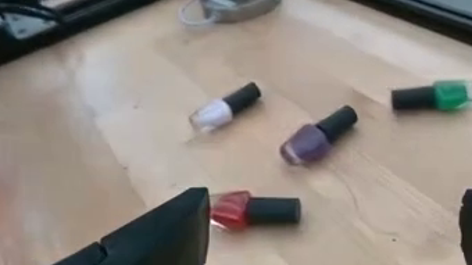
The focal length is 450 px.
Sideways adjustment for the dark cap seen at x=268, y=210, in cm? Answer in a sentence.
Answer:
To line the gripper up with the dark cap seen at x=268, y=210, it needs to move 2.3 cm left.
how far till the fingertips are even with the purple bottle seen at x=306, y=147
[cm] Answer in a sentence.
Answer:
The forward offset of the purple bottle seen at x=306, y=147 from the gripper's fingertips along the gripper's pointing direction is 18.8 cm.
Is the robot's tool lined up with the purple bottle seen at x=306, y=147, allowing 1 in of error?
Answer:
no
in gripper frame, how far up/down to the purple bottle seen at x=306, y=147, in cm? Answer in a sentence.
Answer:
The TCP, moving up or down in the tool frame to center on the purple bottle seen at x=306, y=147, needs to go 6.7 cm down.
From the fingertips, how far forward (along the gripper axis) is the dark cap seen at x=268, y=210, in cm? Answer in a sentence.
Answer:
In the gripper's forward direction, the gap from the tips to the dark cap seen at x=268, y=210 measures 13.9 cm.
